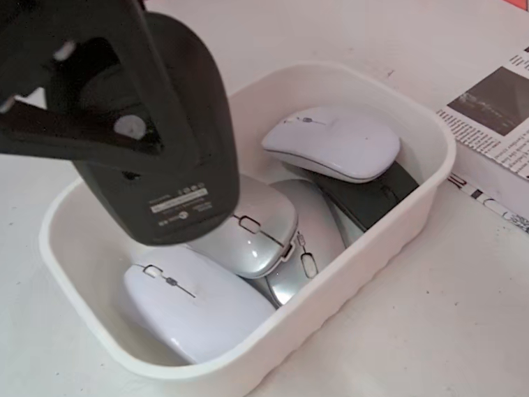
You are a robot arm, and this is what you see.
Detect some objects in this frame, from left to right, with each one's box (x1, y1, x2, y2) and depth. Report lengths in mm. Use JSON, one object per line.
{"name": "white computer mouse", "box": [123, 246, 274, 363], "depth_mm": 275}
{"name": "white computer mouse", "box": [261, 106, 401, 183], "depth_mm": 343}
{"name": "white computer mouse", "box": [263, 180, 345, 305], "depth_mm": 312}

